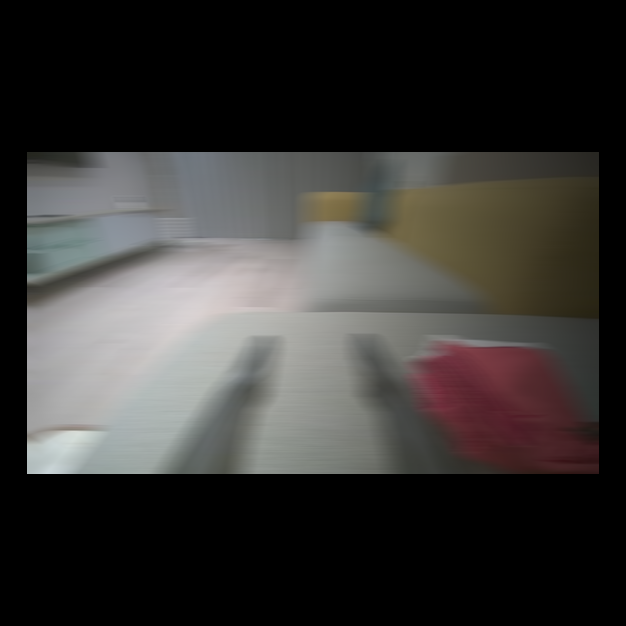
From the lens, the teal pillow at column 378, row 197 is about 6 ft away.
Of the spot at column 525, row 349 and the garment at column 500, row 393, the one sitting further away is the spot at column 525, row 349.
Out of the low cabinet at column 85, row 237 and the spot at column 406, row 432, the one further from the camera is the low cabinet at column 85, row 237.
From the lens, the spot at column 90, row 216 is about 5 ft away.
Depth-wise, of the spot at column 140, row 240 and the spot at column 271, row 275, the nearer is the spot at column 271, row 275.
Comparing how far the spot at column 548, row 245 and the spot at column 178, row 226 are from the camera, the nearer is the spot at column 548, row 245.
